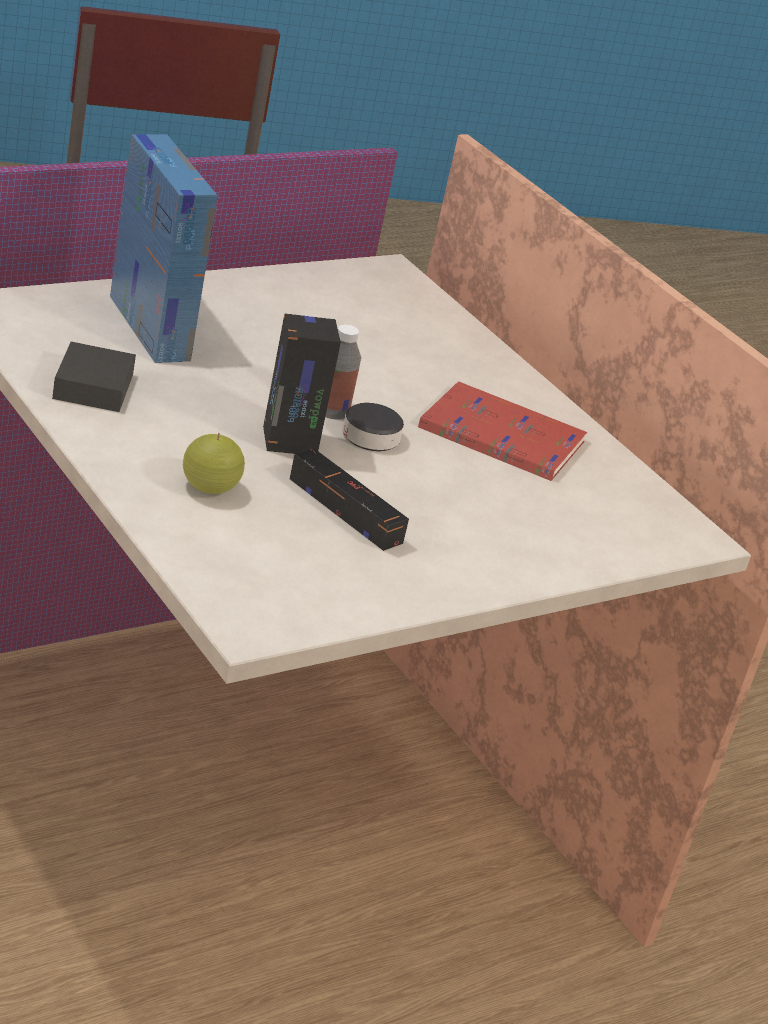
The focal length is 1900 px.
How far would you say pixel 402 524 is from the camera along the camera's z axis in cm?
249.8

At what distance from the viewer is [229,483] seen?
98.64 inches

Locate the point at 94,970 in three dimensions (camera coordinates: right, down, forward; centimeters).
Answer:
(-43.6, 69.0, 285.6)

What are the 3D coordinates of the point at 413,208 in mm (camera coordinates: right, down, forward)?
(86, -885, 5535)

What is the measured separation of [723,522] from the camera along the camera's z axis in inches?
111.14

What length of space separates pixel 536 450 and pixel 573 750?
66.9 cm

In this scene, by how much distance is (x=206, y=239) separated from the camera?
272.1cm

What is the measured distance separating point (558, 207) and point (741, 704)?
2.764ft

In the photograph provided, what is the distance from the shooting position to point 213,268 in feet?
10.55

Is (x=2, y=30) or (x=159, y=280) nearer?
(x=159, y=280)

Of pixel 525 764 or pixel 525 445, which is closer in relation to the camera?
pixel 525 445

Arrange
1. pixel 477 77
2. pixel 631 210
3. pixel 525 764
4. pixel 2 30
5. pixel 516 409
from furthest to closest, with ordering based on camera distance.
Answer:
pixel 631 210
pixel 477 77
pixel 2 30
pixel 525 764
pixel 516 409

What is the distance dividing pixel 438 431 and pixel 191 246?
447mm

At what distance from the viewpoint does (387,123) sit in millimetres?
5429

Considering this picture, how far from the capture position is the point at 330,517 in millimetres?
2544

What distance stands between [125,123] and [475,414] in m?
2.74

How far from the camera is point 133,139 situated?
280.5 centimetres

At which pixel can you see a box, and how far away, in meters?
(301,383), 2.602 meters
